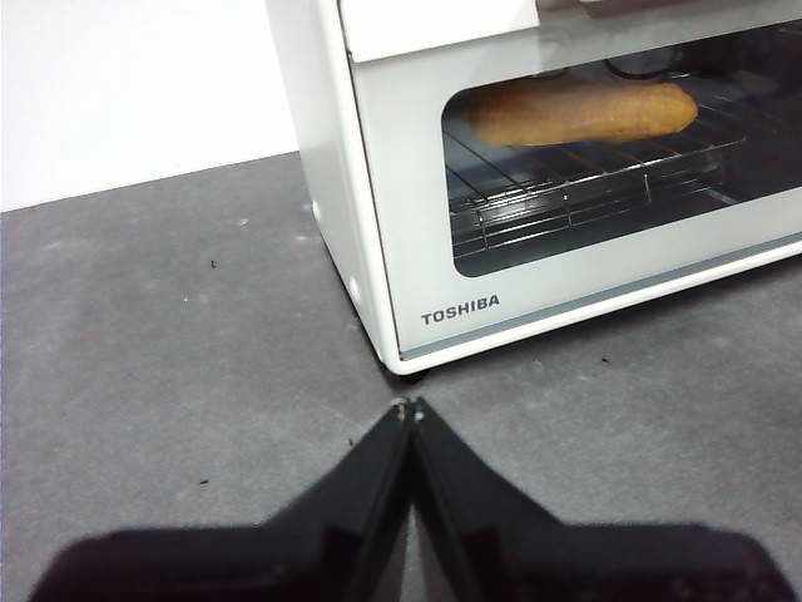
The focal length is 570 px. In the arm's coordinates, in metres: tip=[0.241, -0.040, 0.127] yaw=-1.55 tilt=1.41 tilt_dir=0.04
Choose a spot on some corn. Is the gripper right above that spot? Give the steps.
Corn: pixel (584, 112)
Spot straight below the gripper: below the picture
Error right in the picture ≈ 0.094 m
Error up in the picture ≈ 0.223 m
Picture right, in the arm's axes = (cos(yaw), sin(yaw)) = (cos(-1.55), sin(-1.55)) = (0.021, -1.000)
Picture up, in the arm's axes = (-sin(yaw), cos(yaw)) = (1.000, 0.021)
Move = error right × picture right + error up × picture up = 0.094 × (0.021, -1.000) + 0.223 × (1.000, 0.021) = (0.225, -0.089) m
Target = tip + move = (0.241, -0.040) + (0.225, -0.089) = (0.466, -0.129) m
Length of the move = √(0.225² + (-0.089)²) = 0.242 m
Lined up (within 0.02 m)? 0.242 ≥ 0.02, so no
